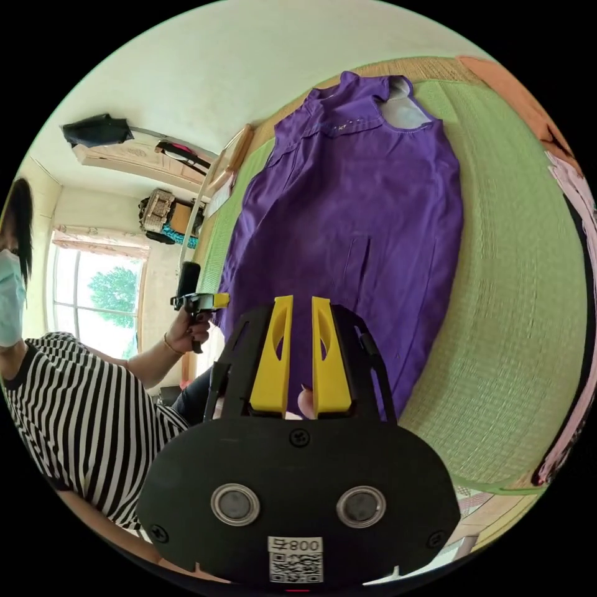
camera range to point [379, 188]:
20.8 cm
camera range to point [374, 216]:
21.3 cm
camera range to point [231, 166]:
63.1 cm
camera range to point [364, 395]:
6.1 cm
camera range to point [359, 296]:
22.0 cm
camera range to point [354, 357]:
7.6 cm
